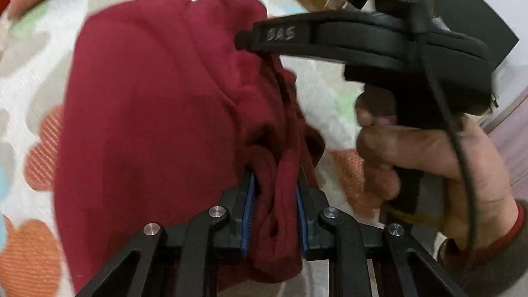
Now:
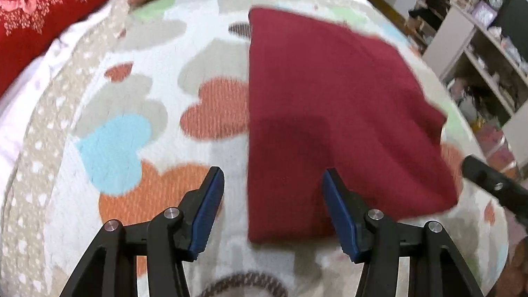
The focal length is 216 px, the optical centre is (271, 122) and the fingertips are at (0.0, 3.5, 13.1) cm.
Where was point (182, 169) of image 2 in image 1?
[28, 224]
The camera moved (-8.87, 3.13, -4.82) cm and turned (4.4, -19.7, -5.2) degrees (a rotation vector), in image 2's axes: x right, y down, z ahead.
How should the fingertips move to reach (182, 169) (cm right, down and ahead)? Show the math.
Match in image 1: (28, 224)
Lens distortion: too large to triangulate
Depth ≈ 16.8 cm
Right of the camera ≈ -7.6 cm
Down from the camera ≈ 4.0 cm
From the fingertips = (right, down, depth) - fingertips = (-7.6, 4.0, 16.8) - (0.0, 3.5, 13.1) = (-7.6, 0.5, 3.7) cm
Would closing now pinch that exact spot? no
